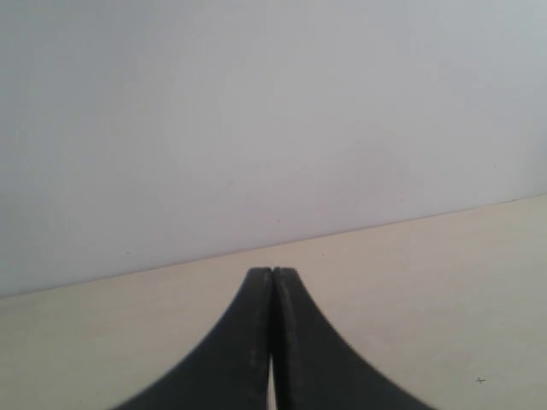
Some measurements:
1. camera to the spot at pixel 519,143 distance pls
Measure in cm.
85.2 centimetres
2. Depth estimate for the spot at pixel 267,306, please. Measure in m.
0.093 metres
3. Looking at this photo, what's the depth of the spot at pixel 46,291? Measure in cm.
67.2 centimetres
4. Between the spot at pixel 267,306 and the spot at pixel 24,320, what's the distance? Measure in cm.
62.8 centimetres
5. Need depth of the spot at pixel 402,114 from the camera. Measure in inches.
30.1 inches
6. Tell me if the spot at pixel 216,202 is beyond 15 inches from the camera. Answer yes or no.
Yes
